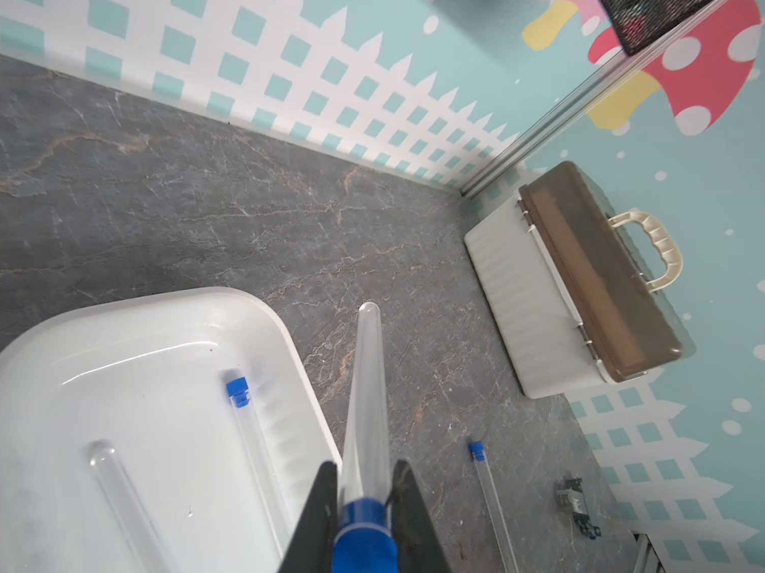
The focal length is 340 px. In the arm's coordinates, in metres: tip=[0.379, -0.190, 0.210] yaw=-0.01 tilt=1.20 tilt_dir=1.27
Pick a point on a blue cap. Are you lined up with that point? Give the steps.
Blue cap: at (237, 388)
Spot straight below the gripper: (361, 482)
Offset right in the picture ≈ 0.015 m, ignoring height (the point only appears left of the landing spot because of the viewpoint)
Offset up in the picture ≈ 0.086 m
Picture right, in the arm's axes = (cos(yaw), sin(yaw)) = (cos(-0.01), sin(-0.01)) = (1.000, -0.010)
Picture up, in the arm's axes = (-sin(yaw), cos(yaw)) = (0.010, 1.000)
Move = offset right × picture right + offset up × picture up = 0.015 × (1.000, -0.010) + 0.086 × (0.010, 1.000) = (0.016, 0.086) m
Goal = tip + move = (0.379, -0.190) + (0.016, 0.086) = (0.395, -0.104) m
Length of the move = √(0.016² + 0.086²) = 0.087 m
Lined up (within 0.02 m)? 0.087 ≥ 0.02, so no
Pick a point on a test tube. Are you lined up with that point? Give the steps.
Test tube: at (496, 508)
Spot straight below the gripper: (361, 482)
Offset right in the picture ≈ 0.346 m
Offset up in the picture ≈ 0.028 m, ignoring height (the point only appears below the landing spot because of the viewpoint)
Picture right, in the arm's axes = (cos(yaw), sin(yaw)) = (cos(-0.01), sin(-0.01)) = (1.000, -0.010)
Picture up, in the arm's axes = (-sin(yaw), cos(yaw)) = (0.010, 1.000)
Move = offset right × picture right + offset up × picture up = 0.346 × (1.000, -0.010) + 0.028 × (0.010, 1.000) = (0.346, 0.025) m
Goal = tip + move = (0.379, -0.190) + (0.346, 0.025) = (0.725, -0.165) m
Length of the move = √(0.346² + 0.025²) = 0.347 m
Lined up (within 0.02 m)? 0.347 ≥ 0.02, so no
